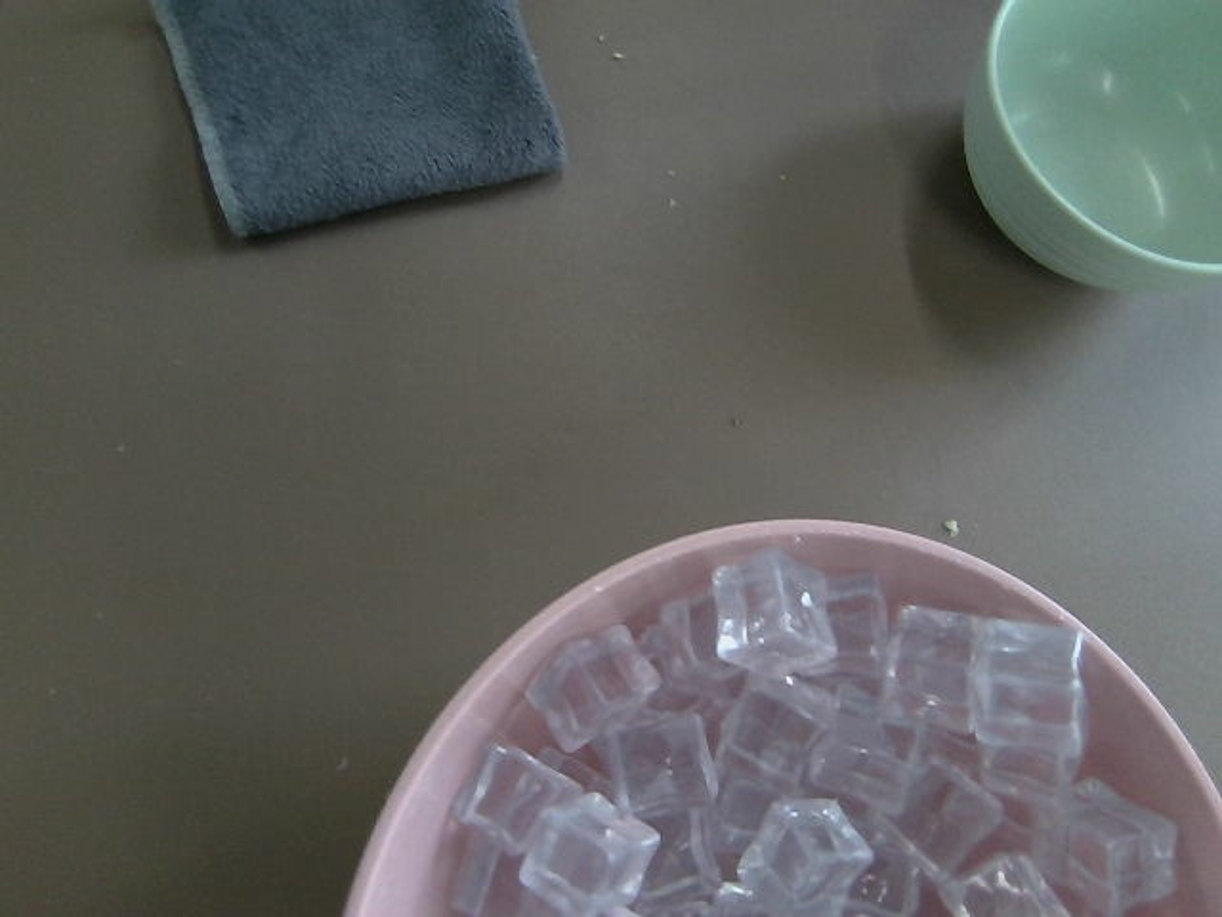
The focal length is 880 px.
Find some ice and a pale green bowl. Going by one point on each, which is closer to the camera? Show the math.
Ice: at (600, 679), depth: about 22.4 cm
Pale green bowl: at (1093, 119), depth: about 35.8 cm
Compare the depths: 22.4 < 35.8
Closer to the camera: ice
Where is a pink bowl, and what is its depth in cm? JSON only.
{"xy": [1138, 753], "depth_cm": 21.1}
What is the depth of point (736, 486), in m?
0.309
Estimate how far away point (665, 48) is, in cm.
35.5
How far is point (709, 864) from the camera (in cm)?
22.8
